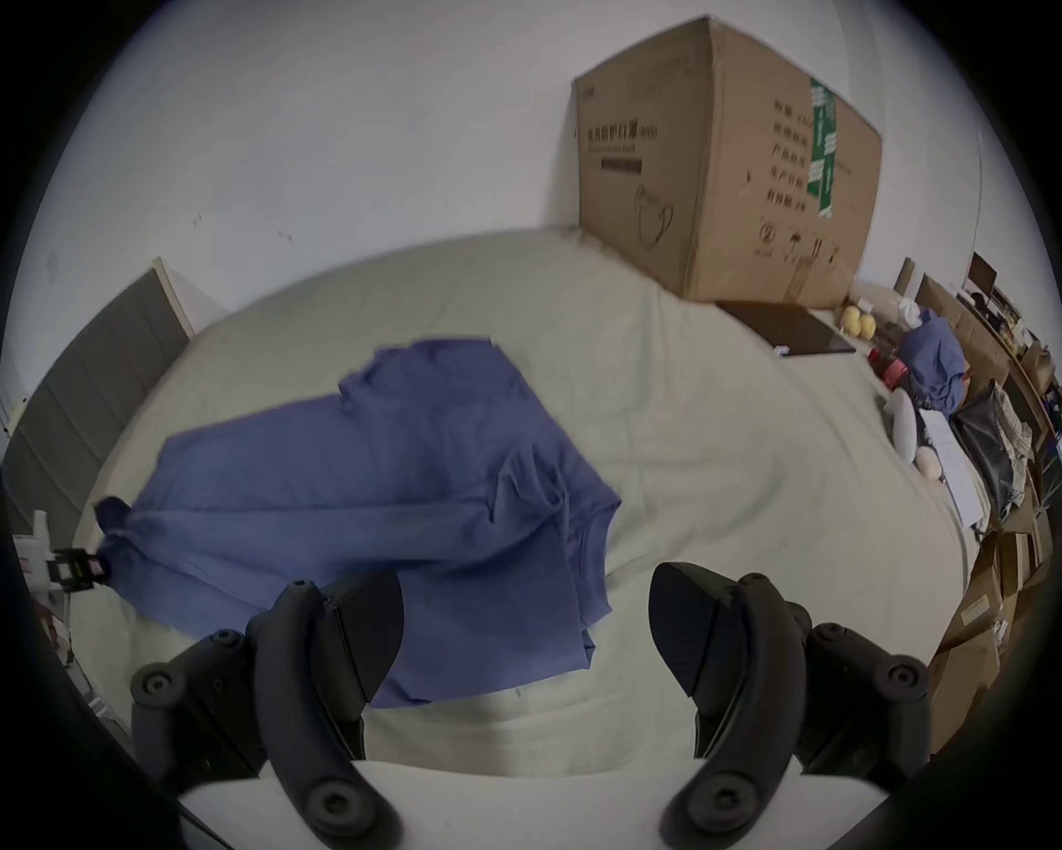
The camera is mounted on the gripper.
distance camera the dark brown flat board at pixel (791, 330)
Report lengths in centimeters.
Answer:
The dark brown flat board at pixel (791, 330) appears at a camera distance of 39.6 centimetres.
